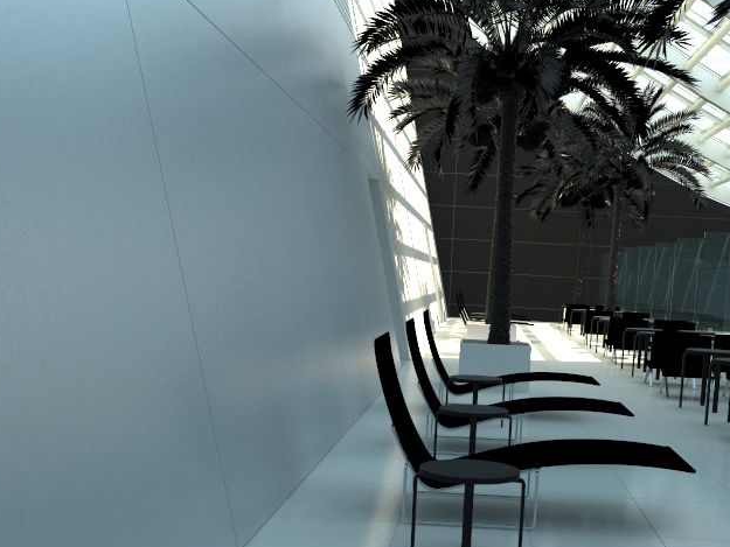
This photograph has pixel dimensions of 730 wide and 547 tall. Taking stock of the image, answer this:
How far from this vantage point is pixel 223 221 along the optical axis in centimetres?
665

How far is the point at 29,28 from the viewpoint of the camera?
13.8 feet

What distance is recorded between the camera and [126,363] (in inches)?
175

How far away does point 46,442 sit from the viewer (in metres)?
3.53

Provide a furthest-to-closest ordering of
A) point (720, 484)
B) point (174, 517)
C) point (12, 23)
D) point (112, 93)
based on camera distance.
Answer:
point (720, 484) → point (112, 93) → point (174, 517) → point (12, 23)

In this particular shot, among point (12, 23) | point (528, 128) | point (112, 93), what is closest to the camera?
point (12, 23)

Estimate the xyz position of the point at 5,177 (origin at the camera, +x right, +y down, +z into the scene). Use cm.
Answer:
(-123, -31, 369)

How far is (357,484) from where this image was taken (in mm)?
7405

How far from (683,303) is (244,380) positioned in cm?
1748

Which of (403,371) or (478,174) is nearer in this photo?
(403,371)

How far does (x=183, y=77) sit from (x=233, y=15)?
6.68ft

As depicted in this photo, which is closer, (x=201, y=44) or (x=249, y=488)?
(x=249, y=488)

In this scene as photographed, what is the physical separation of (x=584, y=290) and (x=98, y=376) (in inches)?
1411

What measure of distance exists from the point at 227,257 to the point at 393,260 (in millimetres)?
12283

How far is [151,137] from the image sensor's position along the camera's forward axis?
548 cm

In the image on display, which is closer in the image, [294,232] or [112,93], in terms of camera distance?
[112,93]

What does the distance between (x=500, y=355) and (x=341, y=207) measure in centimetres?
318

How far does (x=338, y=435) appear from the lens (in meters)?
9.36

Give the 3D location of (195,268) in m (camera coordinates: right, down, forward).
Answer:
(-0.93, -0.01, 5.79)

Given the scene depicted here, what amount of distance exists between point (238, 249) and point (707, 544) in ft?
11.7

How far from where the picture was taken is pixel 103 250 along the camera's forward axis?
446 centimetres

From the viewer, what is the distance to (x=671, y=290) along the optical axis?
24828 mm

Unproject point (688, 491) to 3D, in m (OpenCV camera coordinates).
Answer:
(2.49, 1.67, 7.54)
